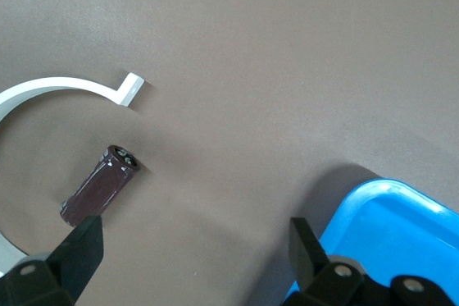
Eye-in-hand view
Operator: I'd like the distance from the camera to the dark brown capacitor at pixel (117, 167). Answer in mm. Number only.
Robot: 226
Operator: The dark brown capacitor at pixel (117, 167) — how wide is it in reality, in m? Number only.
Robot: 0.025
